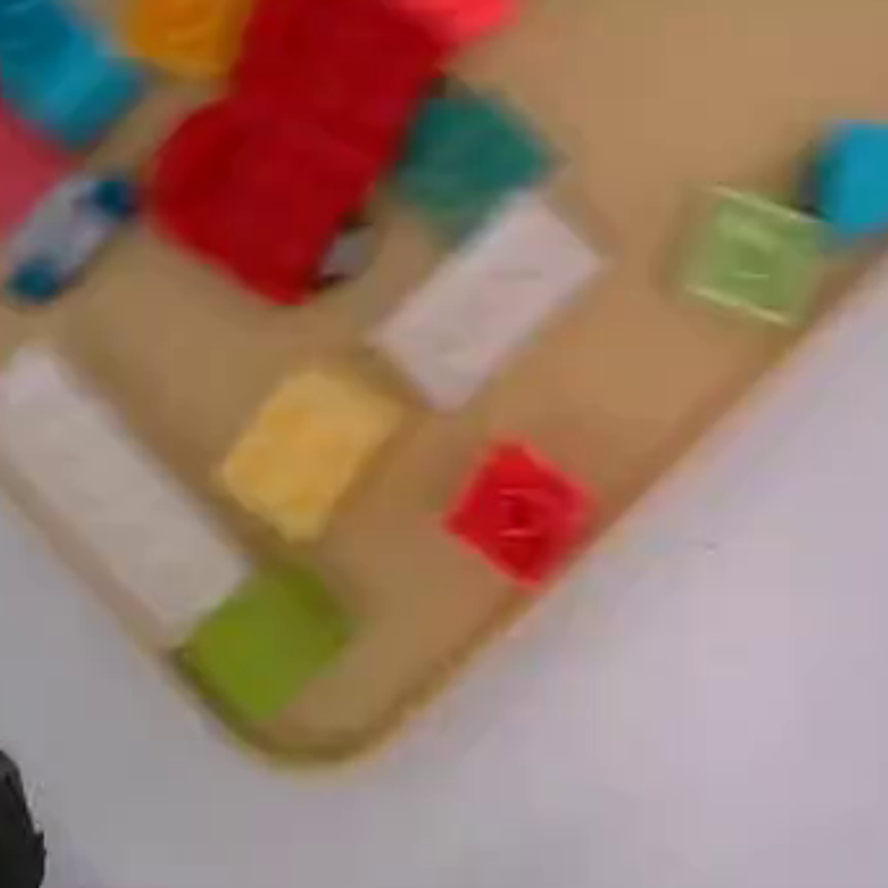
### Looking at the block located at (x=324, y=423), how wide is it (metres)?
0.034 m

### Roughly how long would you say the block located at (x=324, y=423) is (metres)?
0.048 m

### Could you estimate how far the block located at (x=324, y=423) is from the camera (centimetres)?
29.1 cm

